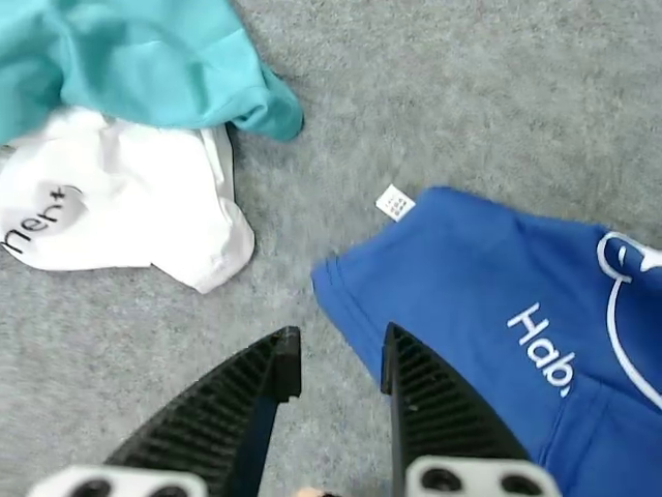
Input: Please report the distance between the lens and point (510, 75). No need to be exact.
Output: 26 centimeters
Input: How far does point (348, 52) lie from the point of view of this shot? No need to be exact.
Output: 27 centimeters
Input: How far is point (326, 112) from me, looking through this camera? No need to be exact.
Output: 27 centimeters
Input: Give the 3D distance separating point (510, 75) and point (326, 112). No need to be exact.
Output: 10 centimeters
